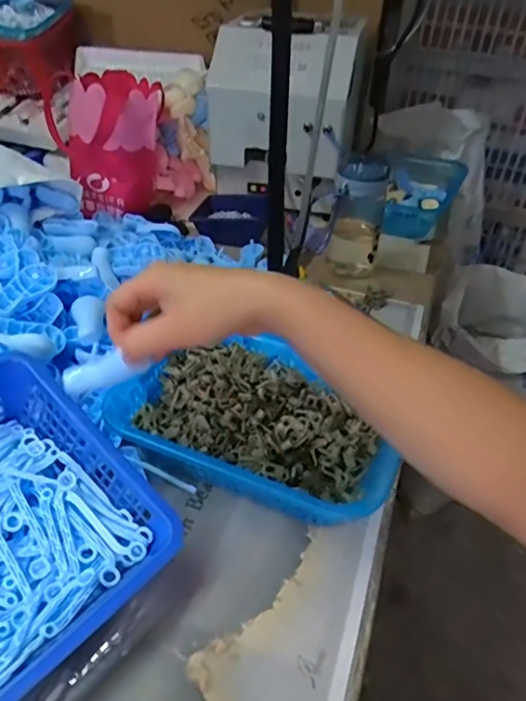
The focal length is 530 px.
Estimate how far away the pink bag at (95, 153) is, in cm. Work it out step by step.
Opposite edges: (110, 70), (110, 213)
Real size ≈ 23.0 cm
Size in pixels = 213 - 70 = 143 px
Depth = focal length × real size / size in pixels = 530 × 23.0 / 143 = 85.2 cm
